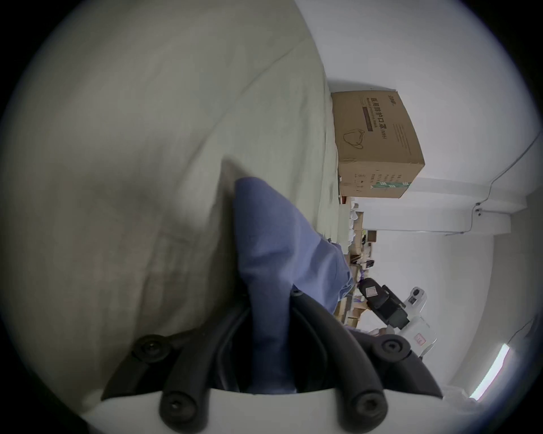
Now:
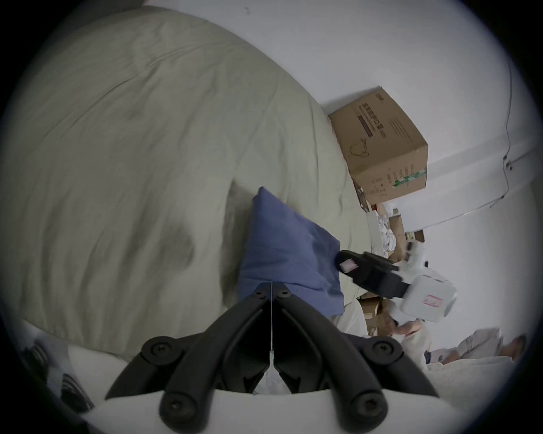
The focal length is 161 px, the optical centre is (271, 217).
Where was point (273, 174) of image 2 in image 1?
[290, 132]
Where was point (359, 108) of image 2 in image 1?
[367, 100]
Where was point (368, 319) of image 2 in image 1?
hidden
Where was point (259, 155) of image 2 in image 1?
[278, 94]
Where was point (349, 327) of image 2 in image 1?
hidden
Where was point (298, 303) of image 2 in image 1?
on the gripper
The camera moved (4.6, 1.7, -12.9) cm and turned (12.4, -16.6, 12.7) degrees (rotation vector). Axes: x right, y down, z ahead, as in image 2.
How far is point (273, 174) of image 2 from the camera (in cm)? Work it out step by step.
Same point in image 1: (290, 132)
Lens distortion: too large to triangulate
Depth: about 29.4 cm
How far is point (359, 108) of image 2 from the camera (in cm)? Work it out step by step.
Same point in image 1: (367, 100)
Lens distortion: too large to triangulate
Depth: about 84.4 cm
